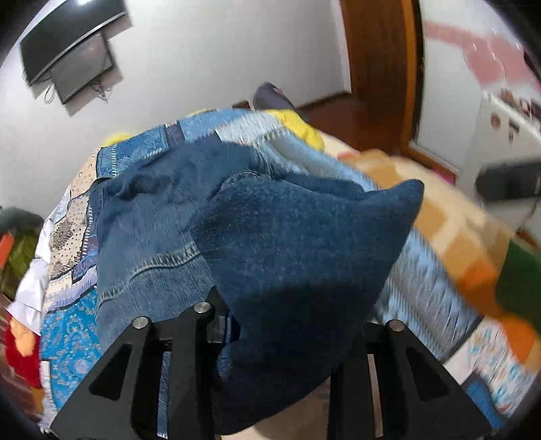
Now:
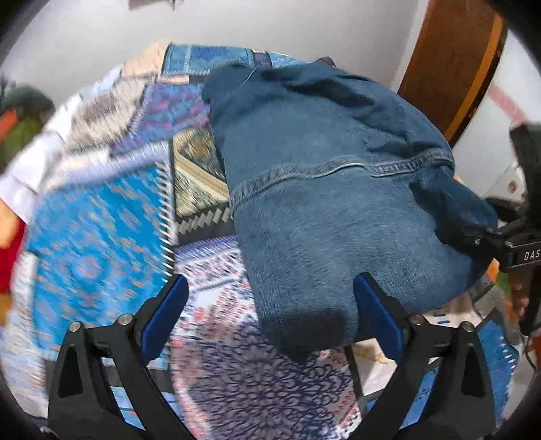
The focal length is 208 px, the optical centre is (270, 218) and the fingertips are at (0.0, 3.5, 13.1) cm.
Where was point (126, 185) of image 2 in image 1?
[84, 305]
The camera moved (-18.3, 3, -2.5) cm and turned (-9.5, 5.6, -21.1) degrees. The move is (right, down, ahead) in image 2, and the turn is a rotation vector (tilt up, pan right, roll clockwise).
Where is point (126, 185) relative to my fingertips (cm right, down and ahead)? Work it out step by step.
Match in image 1: (84, 305)
Lens distortion: too large to triangulate
Depth by eye ≈ 23.9 cm
Right of the camera ≈ -20.1 cm
Down from the camera ≈ -4.6 cm
From the fingertips = (right, down, depth) − fingertips = (-20.1, -4.6, 23.9) − (0.0, 3.5, 13.1) = (-20.1, -8.1, 10.8) cm
Would the fingertips close on that exact spot? no
